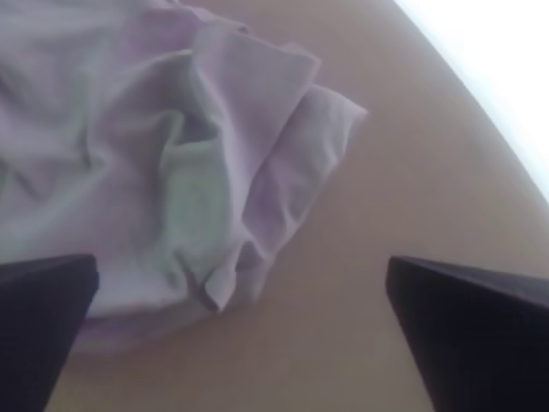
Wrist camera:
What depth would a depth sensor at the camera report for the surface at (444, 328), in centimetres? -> 8.4 centimeters
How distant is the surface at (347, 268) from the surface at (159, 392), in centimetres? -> 15.7 centimeters
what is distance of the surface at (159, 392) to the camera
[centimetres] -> 28.7 centimeters
